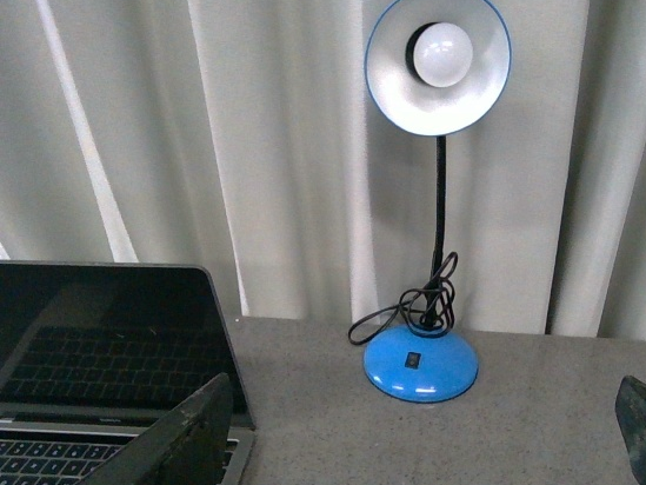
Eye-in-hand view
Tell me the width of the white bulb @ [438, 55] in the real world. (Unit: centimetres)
It's about 4.8 centimetres across.
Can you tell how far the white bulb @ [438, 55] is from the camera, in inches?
It's roughly 14.6 inches from the lens.
